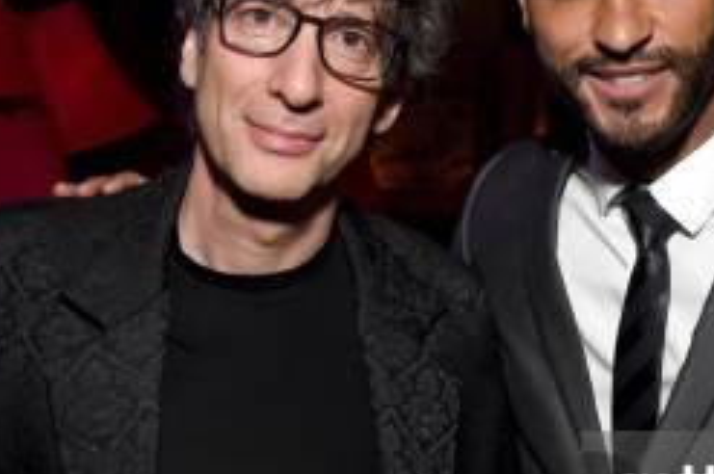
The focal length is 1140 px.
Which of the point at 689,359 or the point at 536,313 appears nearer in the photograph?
the point at 689,359

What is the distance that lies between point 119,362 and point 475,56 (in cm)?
430

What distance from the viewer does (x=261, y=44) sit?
6.23 feet

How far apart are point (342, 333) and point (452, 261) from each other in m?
0.25

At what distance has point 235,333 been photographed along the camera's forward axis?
1.85m

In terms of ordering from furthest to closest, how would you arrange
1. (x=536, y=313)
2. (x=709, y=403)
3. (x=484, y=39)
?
(x=484, y=39) > (x=536, y=313) > (x=709, y=403)

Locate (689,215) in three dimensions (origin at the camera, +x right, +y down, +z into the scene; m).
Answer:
(0.52, -0.03, 1.75)

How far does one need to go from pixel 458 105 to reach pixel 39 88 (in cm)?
271

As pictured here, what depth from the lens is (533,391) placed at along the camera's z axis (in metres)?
1.88

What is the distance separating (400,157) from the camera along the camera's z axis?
6.09 m

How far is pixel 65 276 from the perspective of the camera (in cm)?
188

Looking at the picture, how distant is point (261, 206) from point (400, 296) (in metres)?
0.28

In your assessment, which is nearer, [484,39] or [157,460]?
[157,460]

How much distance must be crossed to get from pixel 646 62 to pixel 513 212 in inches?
16.1

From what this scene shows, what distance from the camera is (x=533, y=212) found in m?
2.02

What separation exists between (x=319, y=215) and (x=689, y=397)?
2.25 feet

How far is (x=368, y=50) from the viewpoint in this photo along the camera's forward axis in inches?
76.4

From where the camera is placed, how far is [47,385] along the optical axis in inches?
71.6

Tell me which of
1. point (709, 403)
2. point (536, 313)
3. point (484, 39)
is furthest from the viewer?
point (484, 39)

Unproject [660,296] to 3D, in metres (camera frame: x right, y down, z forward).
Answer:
(0.46, 0.09, 1.71)

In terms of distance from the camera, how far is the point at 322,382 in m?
1.85

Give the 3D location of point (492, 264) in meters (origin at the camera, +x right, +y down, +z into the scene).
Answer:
(0.25, 0.05, 2.06)
